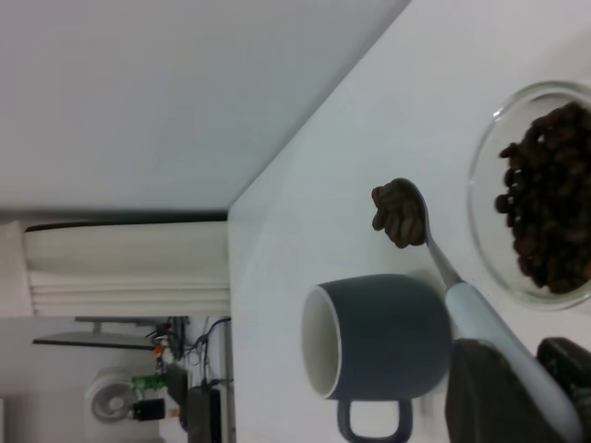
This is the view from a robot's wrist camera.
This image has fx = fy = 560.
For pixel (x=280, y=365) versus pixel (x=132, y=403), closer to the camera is pixel (x=280, y=365).
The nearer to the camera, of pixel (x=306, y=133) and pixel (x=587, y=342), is pixel (x=587, y=342).
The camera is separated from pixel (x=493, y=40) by 34.9cm.
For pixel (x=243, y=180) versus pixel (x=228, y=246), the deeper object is pixel (x=228, y=246).
